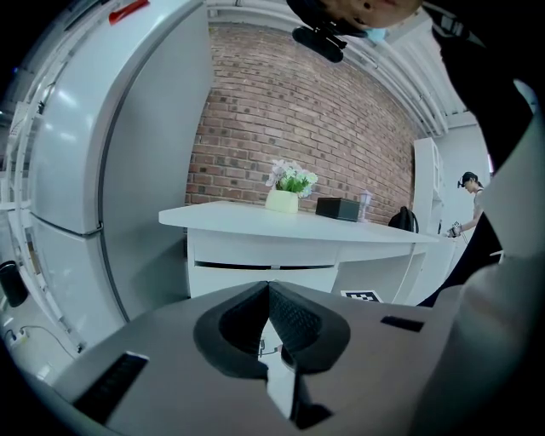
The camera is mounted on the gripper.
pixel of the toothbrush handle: Not visible
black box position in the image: (338, 209)
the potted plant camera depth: 17.3 in
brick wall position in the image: (289, 111)
